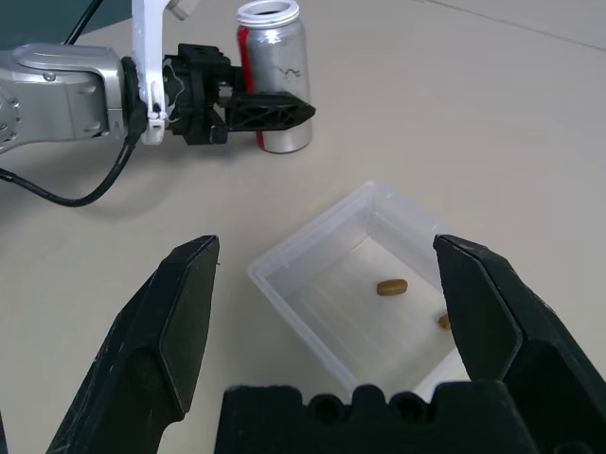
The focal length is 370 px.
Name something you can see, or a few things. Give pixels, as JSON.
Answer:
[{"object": "clear plastic box", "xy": [312, 248]}]

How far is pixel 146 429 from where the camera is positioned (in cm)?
7.6

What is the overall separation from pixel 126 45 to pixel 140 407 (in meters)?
0.62

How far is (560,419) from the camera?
71 millimetres

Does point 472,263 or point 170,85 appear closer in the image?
point 472,263

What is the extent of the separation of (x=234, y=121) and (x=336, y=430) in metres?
0.28

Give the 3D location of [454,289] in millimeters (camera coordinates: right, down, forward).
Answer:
(46, 19, 110)

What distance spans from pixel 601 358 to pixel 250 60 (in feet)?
1.04

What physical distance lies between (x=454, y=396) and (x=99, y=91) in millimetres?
282

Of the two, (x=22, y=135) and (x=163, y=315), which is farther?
(x=22, y=135)

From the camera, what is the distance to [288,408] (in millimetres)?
61

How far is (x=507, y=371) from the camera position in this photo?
0.262 feet

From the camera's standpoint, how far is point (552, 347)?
0.07 metres

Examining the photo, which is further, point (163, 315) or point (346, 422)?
point (163, 315)

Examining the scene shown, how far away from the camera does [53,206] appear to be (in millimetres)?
360

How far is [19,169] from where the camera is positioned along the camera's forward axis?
15.19 inches

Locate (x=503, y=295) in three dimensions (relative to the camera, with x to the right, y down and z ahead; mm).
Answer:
(48, 16, 85)

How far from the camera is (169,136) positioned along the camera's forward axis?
1.362ft
